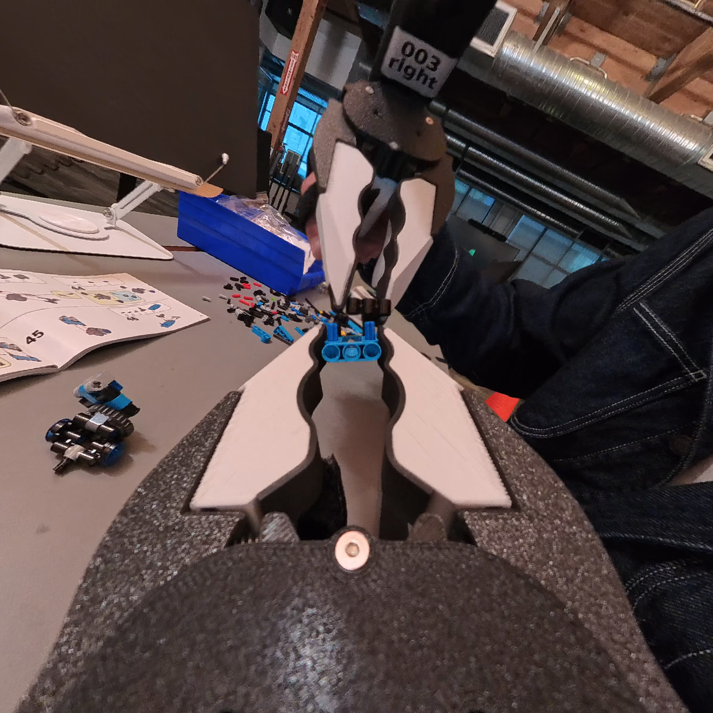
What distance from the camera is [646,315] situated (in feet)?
0.876

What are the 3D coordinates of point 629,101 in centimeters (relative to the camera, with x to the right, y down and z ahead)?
(236.5, -221.0, 259.3)

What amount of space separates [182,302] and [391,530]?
377 mm

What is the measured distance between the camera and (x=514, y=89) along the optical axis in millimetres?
2913

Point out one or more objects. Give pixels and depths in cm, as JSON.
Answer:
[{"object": "blue bin", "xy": [247, 239], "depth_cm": 58.1}, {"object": "denim sleeve", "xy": [540, 328], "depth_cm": 35.6}, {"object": "grey table", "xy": [193, 386], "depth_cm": 28.2}, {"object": "blue brick assembly", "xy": [350, 347], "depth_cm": 11.9}]

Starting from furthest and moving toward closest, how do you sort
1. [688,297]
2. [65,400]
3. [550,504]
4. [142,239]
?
[142,239], [688,297], [65,400], [550,504]

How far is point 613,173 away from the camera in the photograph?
12.778 ft

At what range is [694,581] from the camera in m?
0.159

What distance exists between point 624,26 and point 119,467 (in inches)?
183.54

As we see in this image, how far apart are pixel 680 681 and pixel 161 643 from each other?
0.241m

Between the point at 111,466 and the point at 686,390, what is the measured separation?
41.9cm

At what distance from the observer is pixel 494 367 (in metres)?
0.389

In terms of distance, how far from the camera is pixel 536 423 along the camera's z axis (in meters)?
0.313

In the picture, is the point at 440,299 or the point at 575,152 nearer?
the point at 440,299

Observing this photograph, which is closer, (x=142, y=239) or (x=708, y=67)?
(x=142, y=239)

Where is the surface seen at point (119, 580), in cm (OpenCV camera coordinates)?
(-4.0, 3.8, 5.1)

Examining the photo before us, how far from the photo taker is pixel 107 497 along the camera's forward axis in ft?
0.576

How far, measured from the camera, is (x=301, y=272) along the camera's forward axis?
58.0cm
